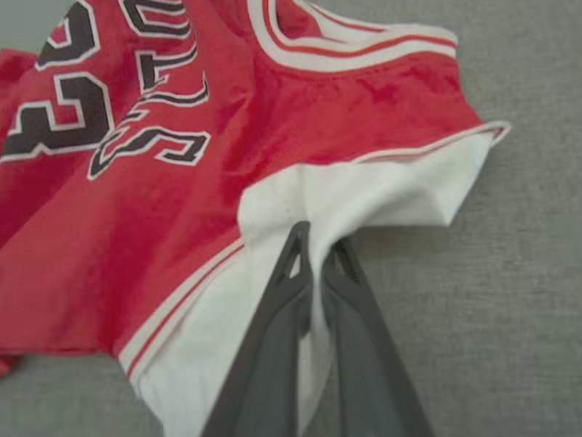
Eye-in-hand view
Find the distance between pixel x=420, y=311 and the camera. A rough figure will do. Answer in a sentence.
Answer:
Seen from the camera, pixel x=420, y=311 lies at a depth of 0.12 metres.
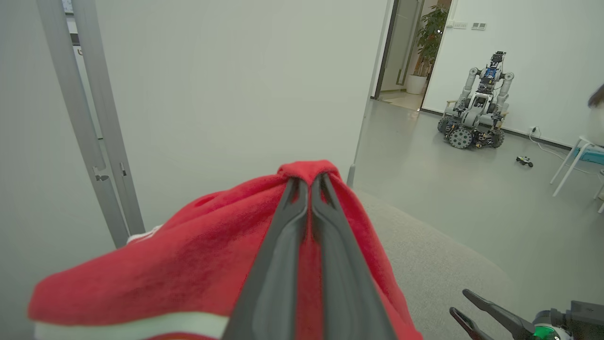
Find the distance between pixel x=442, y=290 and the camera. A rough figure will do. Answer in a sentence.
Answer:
Seen from the camera, pixel x=442, y=290 lies at a depth of 0.46 metres.
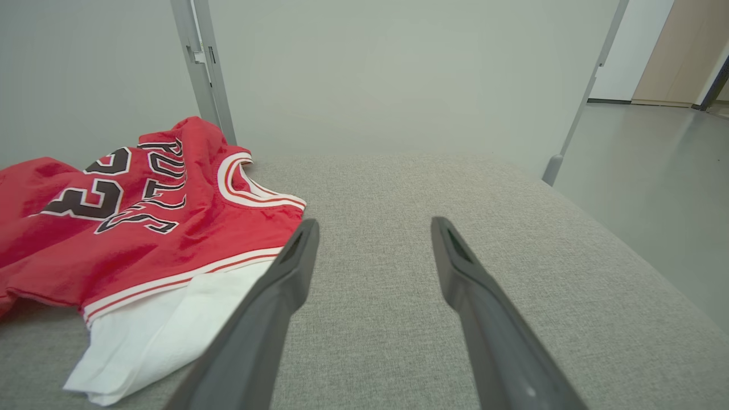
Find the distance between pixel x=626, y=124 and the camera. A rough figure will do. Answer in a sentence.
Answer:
Seen from the camera, pixel x=626, y=124 lies at a depth of 2.82 metres.
